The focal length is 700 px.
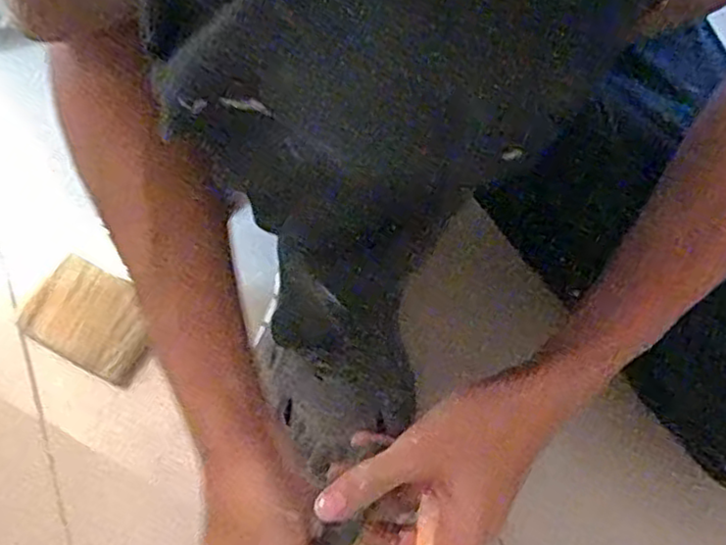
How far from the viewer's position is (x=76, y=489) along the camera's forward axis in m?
0.53

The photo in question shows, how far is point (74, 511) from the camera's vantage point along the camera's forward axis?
0.53 meters

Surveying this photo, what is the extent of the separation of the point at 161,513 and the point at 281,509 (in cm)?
24.3

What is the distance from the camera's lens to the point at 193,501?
55.6 cm

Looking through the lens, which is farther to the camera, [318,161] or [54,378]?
[54,378]

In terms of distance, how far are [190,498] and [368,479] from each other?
25.7 cm

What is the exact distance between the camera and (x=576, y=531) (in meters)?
0.58

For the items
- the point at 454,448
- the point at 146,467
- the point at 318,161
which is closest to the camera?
the point at 454,448

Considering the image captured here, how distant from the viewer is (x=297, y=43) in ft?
1.26

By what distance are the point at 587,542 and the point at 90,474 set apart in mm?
401

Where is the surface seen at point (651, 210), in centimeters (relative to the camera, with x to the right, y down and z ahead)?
(15.9, -3.5, 38.2)

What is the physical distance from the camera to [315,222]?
41.5 cm

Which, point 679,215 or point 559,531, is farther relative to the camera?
point 559,531

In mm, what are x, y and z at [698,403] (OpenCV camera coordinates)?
(239, 93, 492)

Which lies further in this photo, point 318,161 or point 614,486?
point 614,486

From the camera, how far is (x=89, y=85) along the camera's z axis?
0.35m

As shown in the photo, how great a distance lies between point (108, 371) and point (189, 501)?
0.395ft

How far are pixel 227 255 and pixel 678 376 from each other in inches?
13.25

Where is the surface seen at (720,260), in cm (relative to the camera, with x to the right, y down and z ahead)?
(19.0, -0.7, 36.7)

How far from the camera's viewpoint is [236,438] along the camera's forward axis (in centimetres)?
34.7

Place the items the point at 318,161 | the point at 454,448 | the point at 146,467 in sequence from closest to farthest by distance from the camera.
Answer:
the point at 454,448
the point at 318,161
the point at 146,467

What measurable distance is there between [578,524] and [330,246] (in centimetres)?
34.1

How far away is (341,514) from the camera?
0.35 meters
